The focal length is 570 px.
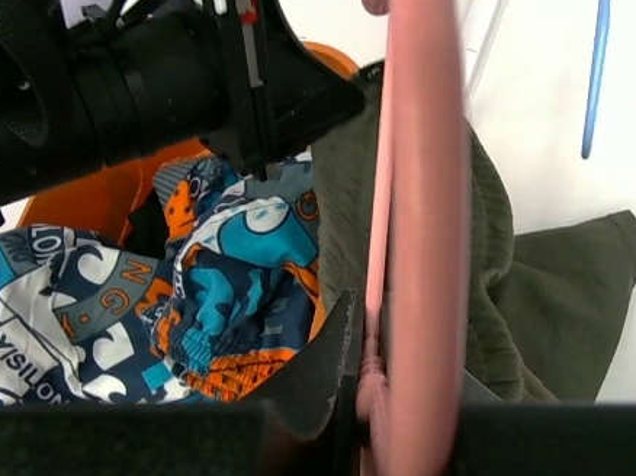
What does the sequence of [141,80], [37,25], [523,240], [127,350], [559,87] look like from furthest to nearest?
[559,87], [523,240], [127,350], [141,80], [37,25]

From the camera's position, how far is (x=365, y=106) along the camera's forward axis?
332mm

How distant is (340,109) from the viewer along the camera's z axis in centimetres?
31.9

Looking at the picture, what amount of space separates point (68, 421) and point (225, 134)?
0.247 metres

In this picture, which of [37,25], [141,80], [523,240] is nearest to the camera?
[37,25]

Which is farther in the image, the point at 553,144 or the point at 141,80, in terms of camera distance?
the point at 553,144

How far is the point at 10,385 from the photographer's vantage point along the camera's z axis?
0.427 meters

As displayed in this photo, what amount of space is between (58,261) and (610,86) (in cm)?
54.9

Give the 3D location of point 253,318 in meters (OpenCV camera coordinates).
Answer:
(-0.043, 0.054, 0.392)

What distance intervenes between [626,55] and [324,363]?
630 millimetres

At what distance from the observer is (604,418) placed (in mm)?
32

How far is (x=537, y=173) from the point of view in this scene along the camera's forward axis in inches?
21.83

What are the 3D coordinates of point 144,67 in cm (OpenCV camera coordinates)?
(-7.1, -7.1, 24.2)

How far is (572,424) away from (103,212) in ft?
1.927

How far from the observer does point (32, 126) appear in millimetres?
222

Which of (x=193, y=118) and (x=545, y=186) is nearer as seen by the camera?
(x=193, y=118)

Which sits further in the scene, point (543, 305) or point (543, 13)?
point (543, 13)

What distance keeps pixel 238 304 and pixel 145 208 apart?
0.222m

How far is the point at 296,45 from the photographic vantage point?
10.93 inches

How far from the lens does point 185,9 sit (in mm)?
250

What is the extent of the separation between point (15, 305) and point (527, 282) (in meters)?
0.407

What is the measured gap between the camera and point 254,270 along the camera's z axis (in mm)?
379

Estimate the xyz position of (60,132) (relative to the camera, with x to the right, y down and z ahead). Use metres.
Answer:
(-0.098, -0.040, 0.227)
